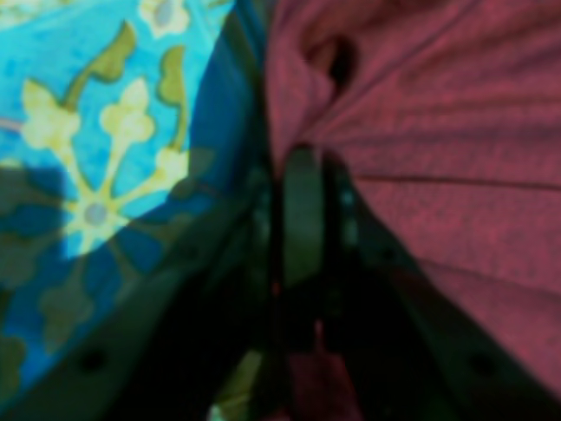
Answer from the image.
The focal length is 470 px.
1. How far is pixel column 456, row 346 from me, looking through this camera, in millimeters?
Relative to the camera, pixel column 456, row 346 sits at a depth of 66 millimeters.
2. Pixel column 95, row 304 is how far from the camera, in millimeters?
From the viewpoint of this photo, pixel column 95, row 304 is 118 millimeters away.
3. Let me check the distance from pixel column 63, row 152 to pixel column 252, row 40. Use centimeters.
A straight line from pixel column 63, row 152 to pixel column 252, row 40 would be 5.5 centimeters long.
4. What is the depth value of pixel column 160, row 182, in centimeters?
Seen from the camera, pixel column 160, row 182 lies at a depth of 12.1 centimeters.
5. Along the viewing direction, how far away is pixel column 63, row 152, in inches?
The depth of pixel column 63, row 152 is 4.5 inches.
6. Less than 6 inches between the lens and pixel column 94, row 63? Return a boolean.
True
